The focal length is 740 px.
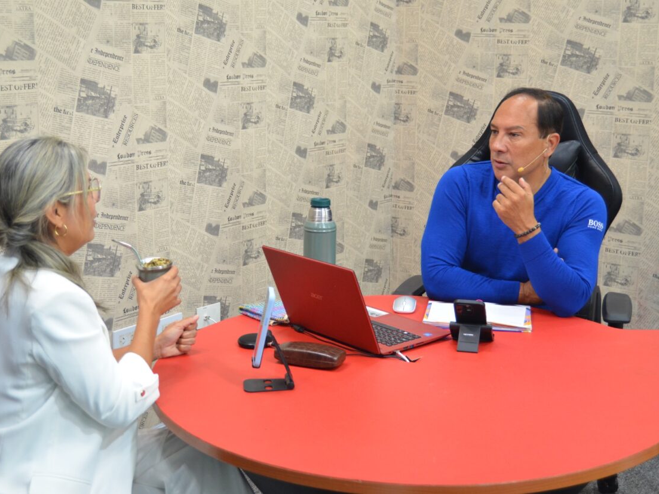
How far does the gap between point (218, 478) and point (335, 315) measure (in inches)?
18.2

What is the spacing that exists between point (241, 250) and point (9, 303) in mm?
1817

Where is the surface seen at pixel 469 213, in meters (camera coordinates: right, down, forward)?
(0.47, -0.11, 2.47)

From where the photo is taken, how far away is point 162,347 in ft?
5.98

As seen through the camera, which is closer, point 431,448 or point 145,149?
point 431,448

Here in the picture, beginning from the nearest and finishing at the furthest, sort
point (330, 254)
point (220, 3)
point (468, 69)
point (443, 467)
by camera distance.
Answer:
point (443, 467), point (330, 254), point (220, 3), point (468, 69)

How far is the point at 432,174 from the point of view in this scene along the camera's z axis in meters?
3.88

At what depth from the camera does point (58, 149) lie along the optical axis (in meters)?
1.51

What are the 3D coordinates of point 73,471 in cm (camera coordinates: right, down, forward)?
(-50, 43, 142)

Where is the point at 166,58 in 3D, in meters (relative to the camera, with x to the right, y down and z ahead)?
(-0.61, -0.71, 2.76)

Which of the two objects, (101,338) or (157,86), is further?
(157,86)

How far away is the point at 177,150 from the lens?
2.87 metres

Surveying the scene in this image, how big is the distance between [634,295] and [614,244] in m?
0.25

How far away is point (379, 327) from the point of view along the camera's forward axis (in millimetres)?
1973

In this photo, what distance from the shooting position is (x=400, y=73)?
12.7 ft

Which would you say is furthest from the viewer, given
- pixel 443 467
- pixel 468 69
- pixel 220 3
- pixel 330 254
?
pixel 468 69

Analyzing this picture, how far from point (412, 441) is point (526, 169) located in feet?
4.22

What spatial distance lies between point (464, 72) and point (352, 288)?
233cm

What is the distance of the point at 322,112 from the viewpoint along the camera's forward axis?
3.52m

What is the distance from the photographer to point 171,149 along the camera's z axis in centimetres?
285

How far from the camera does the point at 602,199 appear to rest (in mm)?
2408

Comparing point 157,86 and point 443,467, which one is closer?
point 443,467

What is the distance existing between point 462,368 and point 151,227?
1.51 m
